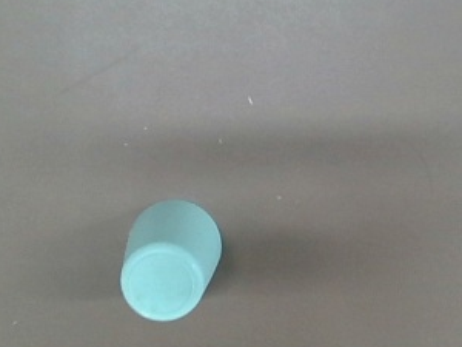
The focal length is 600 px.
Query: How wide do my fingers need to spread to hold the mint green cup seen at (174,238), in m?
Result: roughly 0.063 metres
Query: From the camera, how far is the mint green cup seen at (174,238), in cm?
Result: 41.0 centimetres from the camera.
